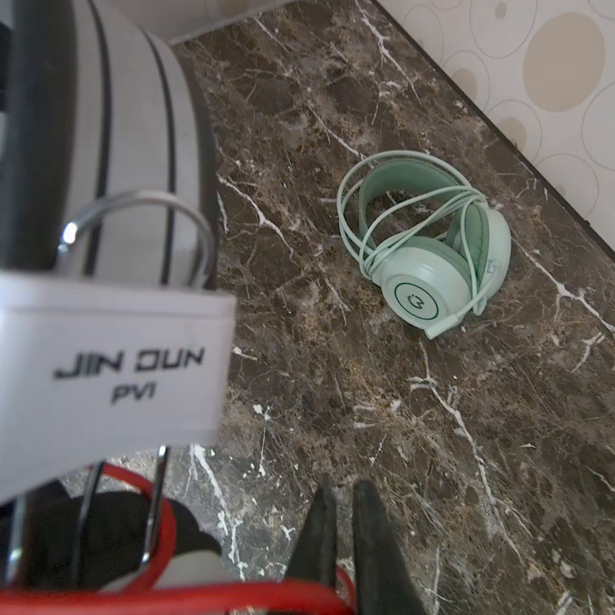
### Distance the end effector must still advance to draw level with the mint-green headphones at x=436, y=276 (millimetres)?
I'd say 240 mm.

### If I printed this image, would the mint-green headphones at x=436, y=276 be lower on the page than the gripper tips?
No.

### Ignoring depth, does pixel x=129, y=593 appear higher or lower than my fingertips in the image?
In the image, pixel x=129, y=593 appears lower than the fingertips.

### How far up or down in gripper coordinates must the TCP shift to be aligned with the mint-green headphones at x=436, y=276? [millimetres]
Go 39 mm down.

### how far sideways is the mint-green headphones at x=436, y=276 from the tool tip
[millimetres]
From here, 90 mm to the right.

